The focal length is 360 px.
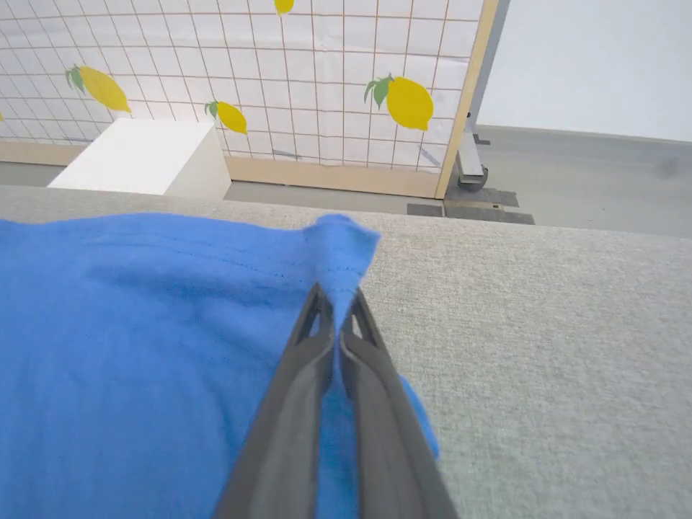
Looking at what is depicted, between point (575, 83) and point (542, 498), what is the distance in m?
0.87

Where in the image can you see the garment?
(340, 246)

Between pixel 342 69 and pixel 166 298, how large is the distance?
0.56 m

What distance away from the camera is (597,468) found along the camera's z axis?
0.412 feet

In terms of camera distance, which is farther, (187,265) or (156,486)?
(187,265)

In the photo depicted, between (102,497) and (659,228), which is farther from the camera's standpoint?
(659,228)

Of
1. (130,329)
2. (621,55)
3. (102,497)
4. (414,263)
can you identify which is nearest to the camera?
(102,497)

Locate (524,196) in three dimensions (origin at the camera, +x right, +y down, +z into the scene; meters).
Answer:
(0.387, -0.137, 0.793)

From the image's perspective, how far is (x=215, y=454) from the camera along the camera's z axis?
0.12 metres

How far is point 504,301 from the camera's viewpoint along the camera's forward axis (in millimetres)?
175

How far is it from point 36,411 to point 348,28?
604mm

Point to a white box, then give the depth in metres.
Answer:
(142,154), 0.633 metres

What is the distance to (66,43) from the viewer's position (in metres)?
0.60

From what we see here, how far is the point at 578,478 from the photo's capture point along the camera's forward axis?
4.83 inches

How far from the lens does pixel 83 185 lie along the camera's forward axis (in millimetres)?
569

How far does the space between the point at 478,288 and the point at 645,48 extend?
819 millimetres

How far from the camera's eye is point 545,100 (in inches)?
30.63

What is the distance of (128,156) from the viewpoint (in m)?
0.63

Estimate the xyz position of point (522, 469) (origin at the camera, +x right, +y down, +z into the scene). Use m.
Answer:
(0.061, 0.072, 0.124)
